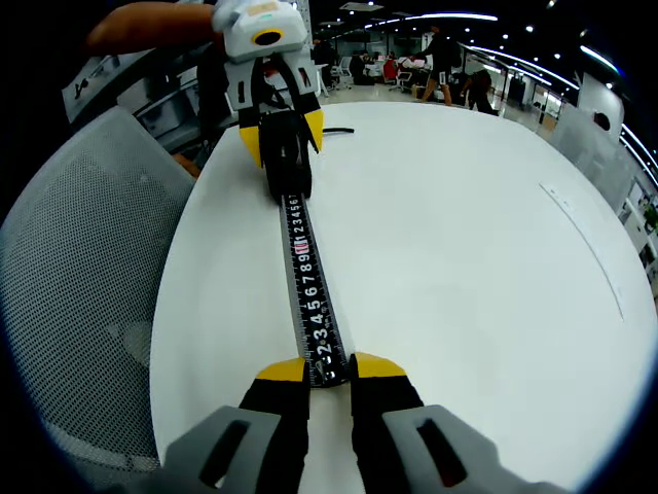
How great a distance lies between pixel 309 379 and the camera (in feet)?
0.324

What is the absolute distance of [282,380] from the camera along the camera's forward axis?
8.0 cm

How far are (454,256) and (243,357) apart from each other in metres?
0.185

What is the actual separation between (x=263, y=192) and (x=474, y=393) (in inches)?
10.92

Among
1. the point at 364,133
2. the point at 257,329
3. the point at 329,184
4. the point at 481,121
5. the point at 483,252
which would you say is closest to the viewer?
the point at 257,329

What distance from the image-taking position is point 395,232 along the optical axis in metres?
0.188

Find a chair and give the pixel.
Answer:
[93,257]

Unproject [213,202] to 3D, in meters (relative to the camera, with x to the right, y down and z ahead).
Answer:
(-0.151, -0.066, 0.240)

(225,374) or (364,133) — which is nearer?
(225,374)

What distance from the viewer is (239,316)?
14.7 centimetres

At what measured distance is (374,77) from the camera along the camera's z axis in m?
3.740

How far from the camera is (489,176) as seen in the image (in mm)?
248

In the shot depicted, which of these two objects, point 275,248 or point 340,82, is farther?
point 340,82

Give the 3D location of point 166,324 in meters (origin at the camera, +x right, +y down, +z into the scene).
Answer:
(-0.146, 0.061, 0.142)

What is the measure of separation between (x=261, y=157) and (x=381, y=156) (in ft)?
0.538

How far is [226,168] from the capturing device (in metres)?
0.296

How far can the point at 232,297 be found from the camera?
157mm

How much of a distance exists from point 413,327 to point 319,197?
0.521ft
